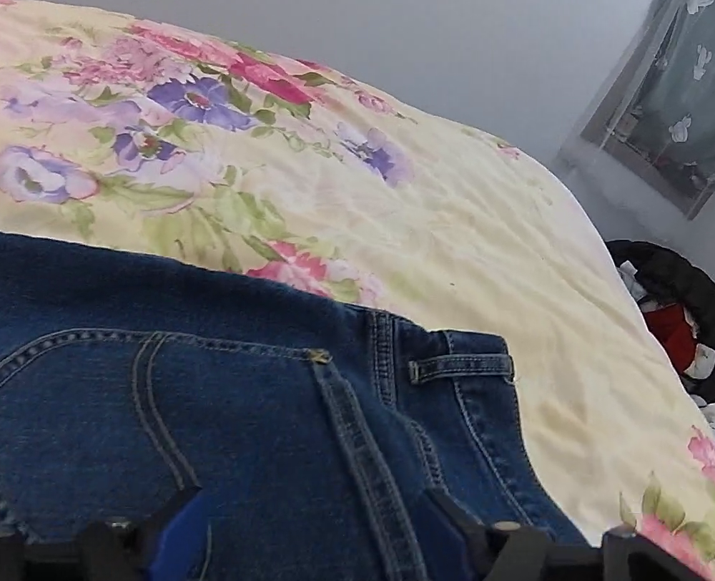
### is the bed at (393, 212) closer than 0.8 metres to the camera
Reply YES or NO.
YES

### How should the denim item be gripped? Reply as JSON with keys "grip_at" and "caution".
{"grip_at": "a fold or edge of the thick waistband", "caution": "avoid pinching the bedspread underneath"}

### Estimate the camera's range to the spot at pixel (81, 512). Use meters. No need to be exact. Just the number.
0.15

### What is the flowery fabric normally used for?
Covering a bed

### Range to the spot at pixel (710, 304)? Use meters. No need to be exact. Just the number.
1.87

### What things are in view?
Dark blue jeans lie on a flowery bedspread, with a pile of dark, red and white cloth items and a framed panel with pale shapes by the wall, and gripper fingers at the bottom edge.

